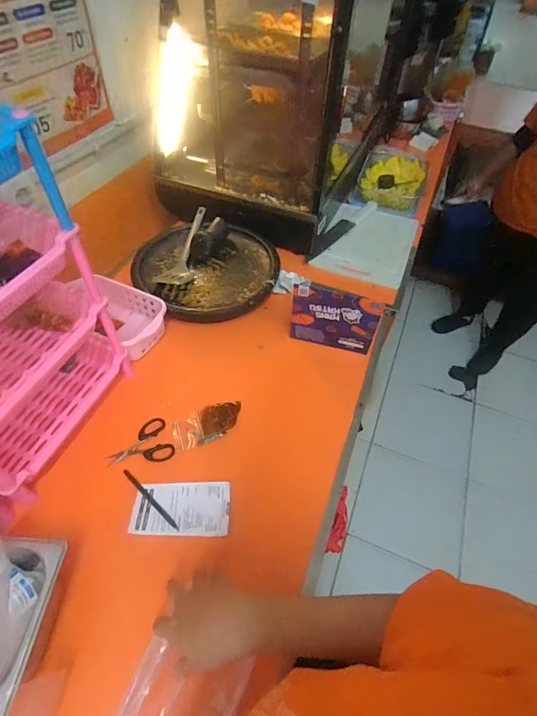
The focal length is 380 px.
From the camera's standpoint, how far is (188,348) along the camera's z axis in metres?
0.888

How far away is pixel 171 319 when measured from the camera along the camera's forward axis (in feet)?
3.060

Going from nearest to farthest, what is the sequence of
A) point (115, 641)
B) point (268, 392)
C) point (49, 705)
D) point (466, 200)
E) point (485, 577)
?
point (49, 705), point (115, 641), point (268, 392), point (485, 577), point (466, 200)

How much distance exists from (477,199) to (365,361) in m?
1.500

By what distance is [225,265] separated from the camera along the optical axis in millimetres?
982

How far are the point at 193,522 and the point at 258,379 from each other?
1.064ft

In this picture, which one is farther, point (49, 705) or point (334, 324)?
point (334, 324)

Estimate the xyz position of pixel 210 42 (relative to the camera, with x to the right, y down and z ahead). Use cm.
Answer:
(-12.5, -68.1, 81.9)

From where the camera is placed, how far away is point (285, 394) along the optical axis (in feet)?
2.579

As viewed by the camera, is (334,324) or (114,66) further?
(114,66)

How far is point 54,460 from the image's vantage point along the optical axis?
0.667m

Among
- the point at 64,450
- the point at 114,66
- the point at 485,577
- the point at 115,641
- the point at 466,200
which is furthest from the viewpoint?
the point at 466,200

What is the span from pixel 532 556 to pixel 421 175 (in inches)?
58.41

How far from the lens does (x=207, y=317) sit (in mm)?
933

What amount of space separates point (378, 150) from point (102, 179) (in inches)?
38.28

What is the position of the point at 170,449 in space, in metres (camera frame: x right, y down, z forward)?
(-0.177, 0.166, 0.687)

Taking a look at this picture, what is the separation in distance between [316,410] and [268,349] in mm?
192

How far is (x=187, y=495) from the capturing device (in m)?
0.628

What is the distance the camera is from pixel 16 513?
0.600 m

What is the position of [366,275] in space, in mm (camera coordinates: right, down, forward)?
(262, -219, 1011)

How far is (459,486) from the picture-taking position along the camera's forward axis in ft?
5.409

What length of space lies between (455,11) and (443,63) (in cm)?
18.8

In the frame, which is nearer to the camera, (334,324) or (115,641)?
(115,641)
